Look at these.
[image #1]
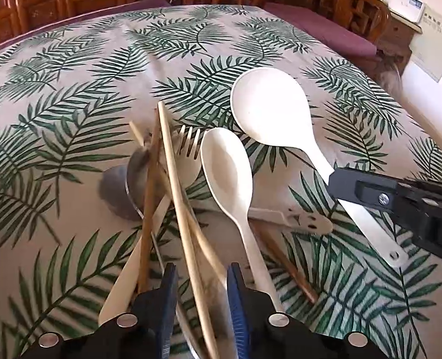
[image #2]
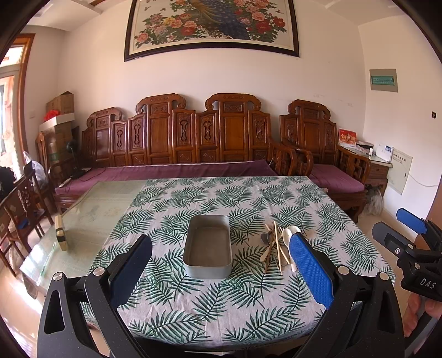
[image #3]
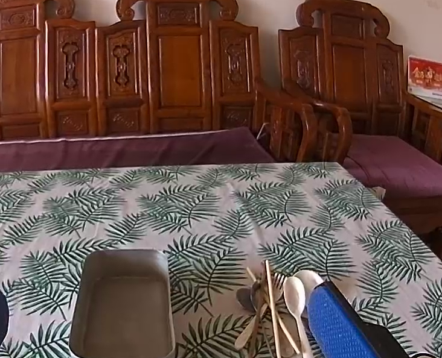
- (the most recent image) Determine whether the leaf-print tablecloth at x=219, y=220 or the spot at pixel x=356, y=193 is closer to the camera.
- the leaf-print tablecloth at x=219, y=220
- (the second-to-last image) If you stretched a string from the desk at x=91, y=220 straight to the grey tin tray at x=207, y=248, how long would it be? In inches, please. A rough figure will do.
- around 20 inches
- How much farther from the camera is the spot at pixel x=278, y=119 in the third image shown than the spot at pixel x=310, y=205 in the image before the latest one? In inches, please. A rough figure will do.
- 26 inches
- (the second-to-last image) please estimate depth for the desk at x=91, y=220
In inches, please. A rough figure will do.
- around 22 inches
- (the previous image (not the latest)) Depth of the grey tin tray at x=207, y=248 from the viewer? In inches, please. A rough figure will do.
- around 19 inches
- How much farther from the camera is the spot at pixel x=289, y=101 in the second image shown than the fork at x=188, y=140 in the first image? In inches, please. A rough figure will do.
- 49 inches
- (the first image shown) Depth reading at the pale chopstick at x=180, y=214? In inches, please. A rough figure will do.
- around 6 inches
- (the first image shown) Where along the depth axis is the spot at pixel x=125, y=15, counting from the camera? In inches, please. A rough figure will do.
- around 18 inches
